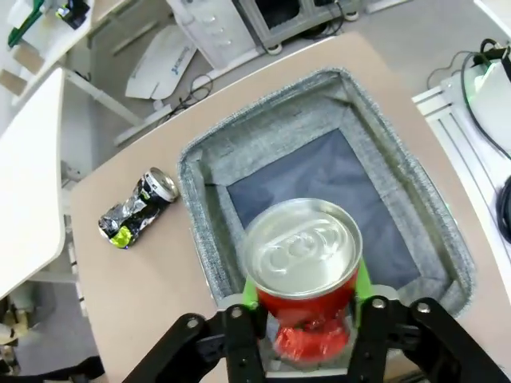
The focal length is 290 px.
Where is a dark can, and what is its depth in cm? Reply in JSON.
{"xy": [123, 223], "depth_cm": 38.9}
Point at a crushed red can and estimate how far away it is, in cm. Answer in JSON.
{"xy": [302, 245], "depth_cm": 11.0}
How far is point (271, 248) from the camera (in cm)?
11.2
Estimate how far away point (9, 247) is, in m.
0.587
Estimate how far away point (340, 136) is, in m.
0.337
